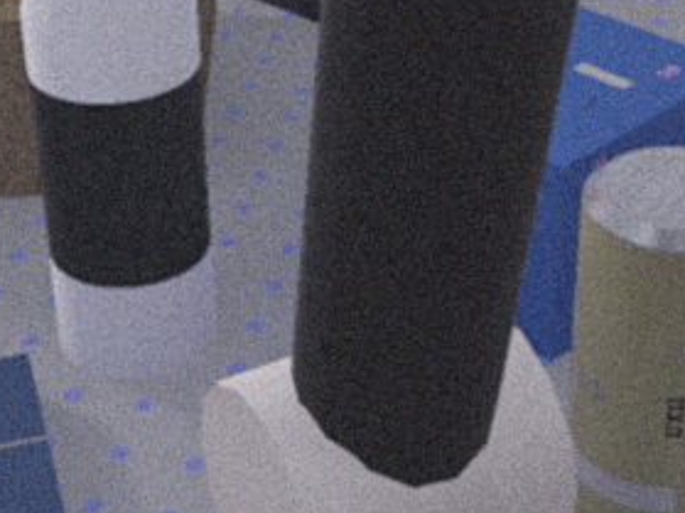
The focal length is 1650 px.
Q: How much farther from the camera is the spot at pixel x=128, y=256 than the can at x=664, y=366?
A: 118 mm
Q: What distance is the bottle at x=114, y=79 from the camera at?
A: 542 mm
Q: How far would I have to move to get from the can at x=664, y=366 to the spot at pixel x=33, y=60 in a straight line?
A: 234 mm
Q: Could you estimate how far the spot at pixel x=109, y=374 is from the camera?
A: 610 mm
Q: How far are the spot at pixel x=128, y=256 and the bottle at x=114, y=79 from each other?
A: 70 mm
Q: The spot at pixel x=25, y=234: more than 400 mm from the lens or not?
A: Yes
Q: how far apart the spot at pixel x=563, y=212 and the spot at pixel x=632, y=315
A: 126 mm
